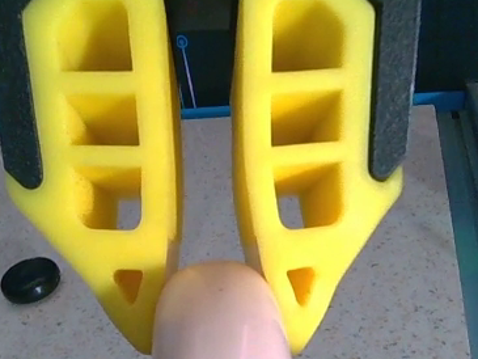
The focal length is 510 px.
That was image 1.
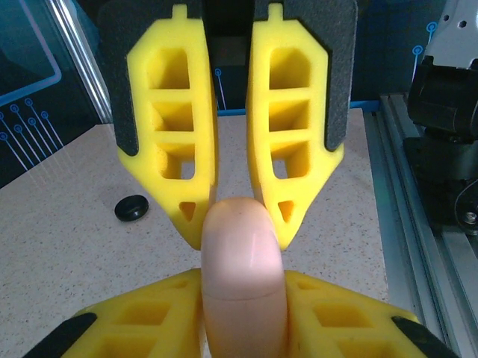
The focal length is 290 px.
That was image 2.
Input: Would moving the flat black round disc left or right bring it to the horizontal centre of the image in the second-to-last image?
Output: right
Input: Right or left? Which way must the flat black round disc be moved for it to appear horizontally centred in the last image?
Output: right
